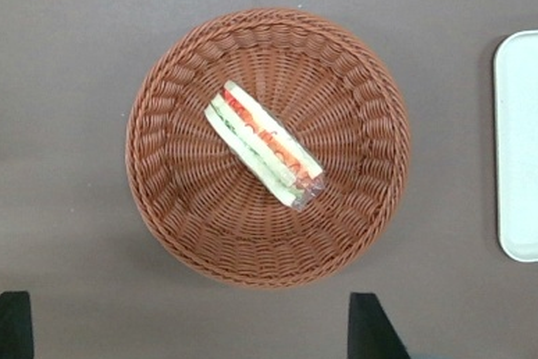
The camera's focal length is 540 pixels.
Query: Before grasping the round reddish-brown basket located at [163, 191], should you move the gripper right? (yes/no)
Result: no
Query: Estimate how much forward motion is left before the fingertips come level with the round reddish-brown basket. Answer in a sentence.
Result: The approach-axis offset between the TCP and the round reddish-brown basket is 41.6 cm.
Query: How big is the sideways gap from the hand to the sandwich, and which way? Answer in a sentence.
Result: To be in line with the sandwich, the fingertips should slide 4.0 cm to the right.
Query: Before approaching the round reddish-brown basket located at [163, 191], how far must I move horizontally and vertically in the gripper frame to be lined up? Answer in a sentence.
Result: The sideways and vertical offset from the gripper's axis to the round reddish-brown basket located at [163, 191] is 6.3 cm to the left and 8.6 cm down.
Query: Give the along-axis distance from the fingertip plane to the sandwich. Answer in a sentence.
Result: Moving straight along its axis, the tool tip reaches the level of the sandwich after 35.4 cm.
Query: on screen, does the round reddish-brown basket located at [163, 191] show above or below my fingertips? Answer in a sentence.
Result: In the photo, the round reddish-brown basket located at [163, 191] is above the fingertips.
